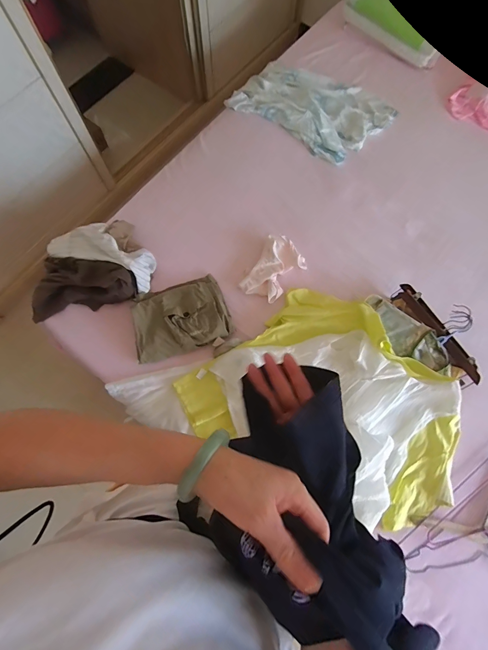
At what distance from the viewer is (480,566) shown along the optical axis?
0.781 metres

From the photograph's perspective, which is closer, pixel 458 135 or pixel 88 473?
pixel 88 473

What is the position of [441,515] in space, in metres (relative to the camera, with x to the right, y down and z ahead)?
(0.486, 0.471, 0.787)

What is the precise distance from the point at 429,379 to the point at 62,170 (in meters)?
1.456

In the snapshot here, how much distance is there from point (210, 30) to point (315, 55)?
19.67 inches

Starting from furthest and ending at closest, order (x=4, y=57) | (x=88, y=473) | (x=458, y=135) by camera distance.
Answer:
(x=458, y=135) → (x=4, y=57) → (x=88, y=473)

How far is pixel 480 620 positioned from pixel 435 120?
1.553 meters

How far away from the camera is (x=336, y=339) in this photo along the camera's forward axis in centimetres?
87.4

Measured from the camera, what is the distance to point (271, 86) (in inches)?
47.30

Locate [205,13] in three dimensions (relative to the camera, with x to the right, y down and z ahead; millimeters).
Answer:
(-164, -1315, 1345)

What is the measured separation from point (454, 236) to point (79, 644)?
1.287 m

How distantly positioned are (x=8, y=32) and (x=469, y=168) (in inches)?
61.22

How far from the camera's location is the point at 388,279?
3.273 feet

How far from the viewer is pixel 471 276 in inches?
39.99

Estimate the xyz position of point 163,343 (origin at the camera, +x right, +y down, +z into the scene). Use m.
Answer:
(-0.232, 0.052, 0.914)

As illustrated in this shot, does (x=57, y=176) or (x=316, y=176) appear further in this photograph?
(x=57, y=176)

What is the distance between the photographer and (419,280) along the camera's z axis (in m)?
0.985

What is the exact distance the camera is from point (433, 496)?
804 millimetres

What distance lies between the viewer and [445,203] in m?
1.136

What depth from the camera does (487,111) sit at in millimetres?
1160

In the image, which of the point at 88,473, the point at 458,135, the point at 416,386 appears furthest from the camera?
the point at 458,135

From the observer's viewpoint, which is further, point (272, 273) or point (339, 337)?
point (272, 273)

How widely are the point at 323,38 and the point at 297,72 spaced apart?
0.234 metres
